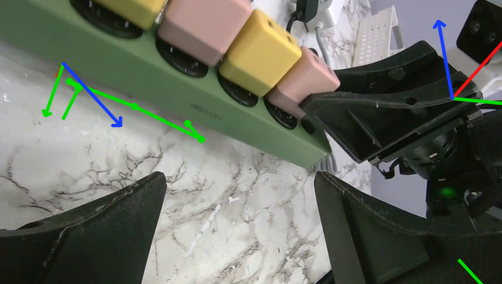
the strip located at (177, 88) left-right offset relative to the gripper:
4 cm to the left
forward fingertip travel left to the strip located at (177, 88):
5 cm
